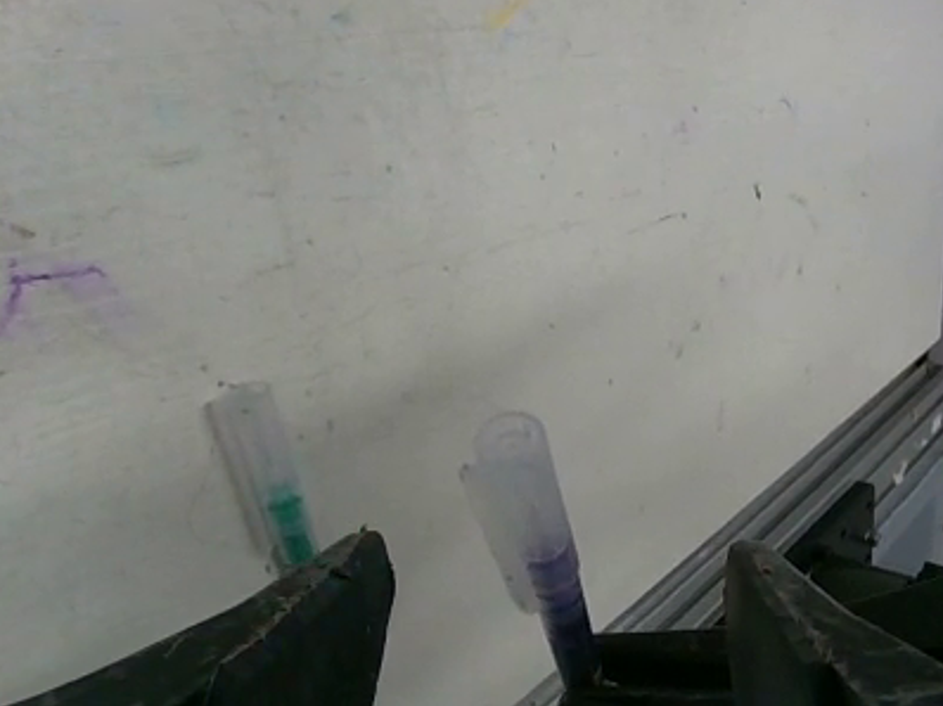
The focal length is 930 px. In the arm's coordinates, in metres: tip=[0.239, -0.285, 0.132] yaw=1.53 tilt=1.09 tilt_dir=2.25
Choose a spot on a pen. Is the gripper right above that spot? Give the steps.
Pen: at (242, 415)
Where the gripper would land: (151, 449)
Gap right in the picture ≈ 0.024 m
Gap up in the picture ≈ 0.004 m
Picture right, in the arm's axes = (cos(yaw), sin(yaw)) = (cos(1.53), sin(1.53)) = (0.041, 0.999)
Picture up, in the arm's axes = (-sin(yaw), cos(yaw)) = (-0.999, 0.041)
Move = gap right × picture right + gap up × picture up = 0.024 × (0.041, 0.999) + 0.004 × (-0.999, 0.041) = (-0.003, 0.024) m
Goal = tip + move = (0.239, -0.285) + (-0.003, 0.024) = (0.236, -0.261) m
Length of the move = √((-0.003)² + 0.024²) = 0.024 m
Lined up (within 0.02 m)? 0.024 ≥ 0.02, so no
